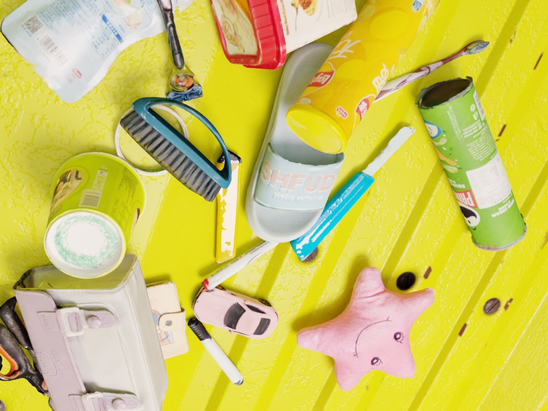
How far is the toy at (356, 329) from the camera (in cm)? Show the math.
Edge pixels: (337, 383), (433, 290)
Actual size across the line of sight ~ 19.0 cm
Apparent size = sqrt((433 - 337)**2 + (383 - 290)**2) = 134 px
Focal length ~ 520 px
Distance from the camera = focal length * actual size / apparent size = 520 * 19.0 / 134 = 73.7 cm
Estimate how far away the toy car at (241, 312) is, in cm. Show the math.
Edge pixels: (193, 301), (276, 325)
Actual size across the line of sight ~ 11.7 cm
Apparent size = sqrt((276 - 193)**2 + (325 - 301)**2) = 86 px
Distance from the camera = focal length * actual size / apparent size = 520 * 11.7 / 86 = 70.7 cm
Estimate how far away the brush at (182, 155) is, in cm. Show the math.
Edge pixels: (135, 100), (230, 181)
Actual size across the line of sight ~ 14.0 cm
Apparent size = sqrt((230 - 135)**2 + (181 - 100)**2) = 125 px
Distance from the camera = focal length * actual size / apparent size = 520 * 14.0 / 125 = 58.2 cm
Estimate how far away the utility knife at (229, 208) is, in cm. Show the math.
Edge pixels: (230, 151), (223, 262)
Actual size across the line of sight ~ 14.1 cm
Apparent size = sqrt((230 - 223)**2 + (262 - 151)**2) = 111 px
Distance from the camera = focal length * actual size / apparent size = 520 * 14.1 / 111 = 66.1 cm
